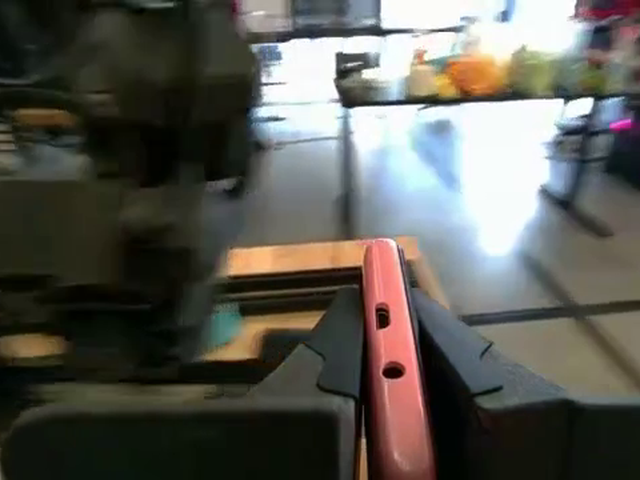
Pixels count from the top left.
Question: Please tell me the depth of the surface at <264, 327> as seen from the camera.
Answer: 0.5 m.

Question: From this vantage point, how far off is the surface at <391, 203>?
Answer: 2.8 m.

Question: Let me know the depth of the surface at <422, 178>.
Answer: 3.1 m.

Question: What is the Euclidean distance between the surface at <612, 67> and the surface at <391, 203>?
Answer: 1.4 m.

